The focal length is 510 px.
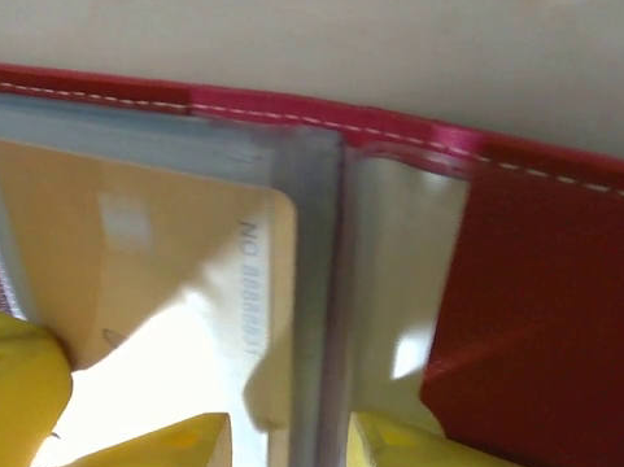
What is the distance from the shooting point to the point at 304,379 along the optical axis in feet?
0.28

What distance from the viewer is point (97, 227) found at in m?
0.08

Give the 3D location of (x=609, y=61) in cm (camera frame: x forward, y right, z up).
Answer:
(5.8, 3.2, 1.9)

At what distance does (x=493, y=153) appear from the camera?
6.0cm

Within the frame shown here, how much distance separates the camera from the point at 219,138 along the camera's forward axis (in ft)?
0.22

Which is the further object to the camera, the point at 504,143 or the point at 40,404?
the point at 40,404

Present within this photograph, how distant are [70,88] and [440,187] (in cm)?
6.0

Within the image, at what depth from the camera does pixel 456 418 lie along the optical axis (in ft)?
0.25

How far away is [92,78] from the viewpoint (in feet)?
0.26

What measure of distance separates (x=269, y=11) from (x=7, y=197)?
5.3 centimetres

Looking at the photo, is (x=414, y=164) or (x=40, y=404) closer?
(x=414, y=164)

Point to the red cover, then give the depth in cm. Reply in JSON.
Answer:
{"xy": [571, 306], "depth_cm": 6.3}

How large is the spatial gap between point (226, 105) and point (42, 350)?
0.06 meters

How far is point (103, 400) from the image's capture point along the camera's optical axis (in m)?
0.10

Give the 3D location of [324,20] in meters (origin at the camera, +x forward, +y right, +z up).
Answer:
(0.066, 0.002, 0.027)

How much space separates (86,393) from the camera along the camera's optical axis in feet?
0.35

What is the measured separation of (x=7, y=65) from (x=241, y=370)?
0.216 ft
